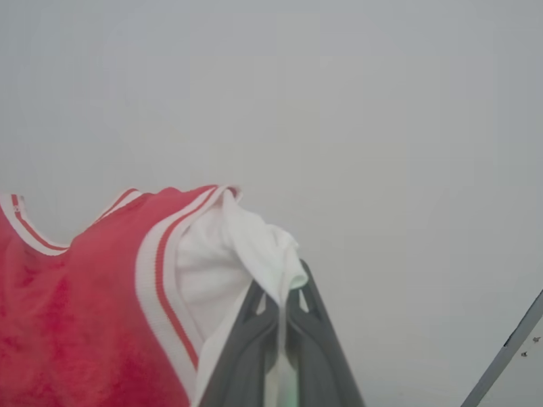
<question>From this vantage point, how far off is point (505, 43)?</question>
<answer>34.9 centimetres from the camera.</answer>
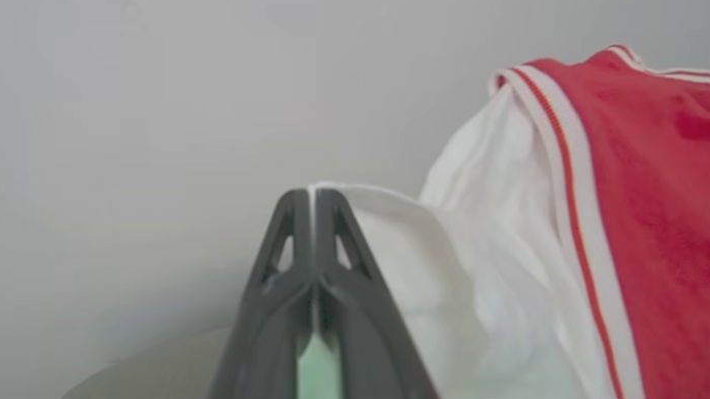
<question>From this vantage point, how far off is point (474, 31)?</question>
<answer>47.0 centimetres from the camera.</answer>
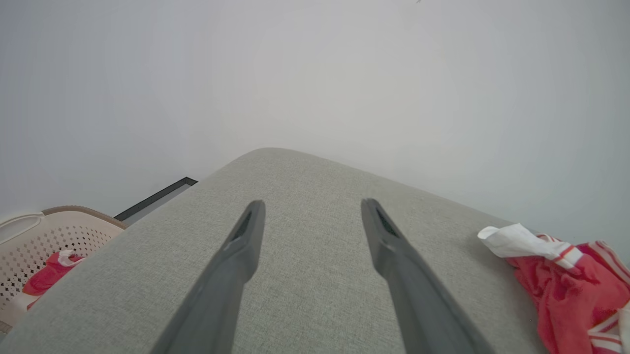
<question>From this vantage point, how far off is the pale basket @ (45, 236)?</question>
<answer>47.4 centimetres from the camera.</answer>
